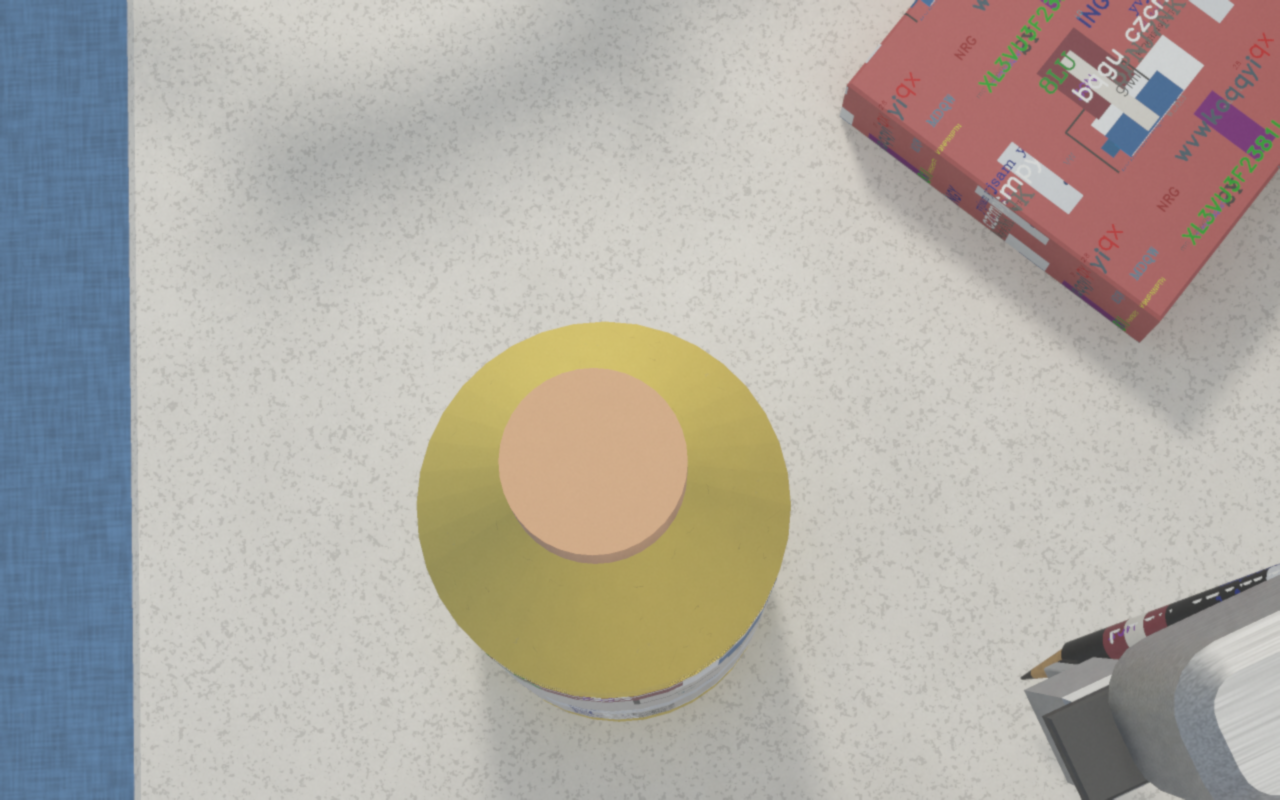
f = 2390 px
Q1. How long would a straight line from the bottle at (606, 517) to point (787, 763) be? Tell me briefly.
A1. That's roughly 18.3cm.

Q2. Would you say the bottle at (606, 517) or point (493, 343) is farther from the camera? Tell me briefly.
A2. Point (493, 343) is the more distant one.

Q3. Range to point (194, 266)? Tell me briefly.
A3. 56.7cm.

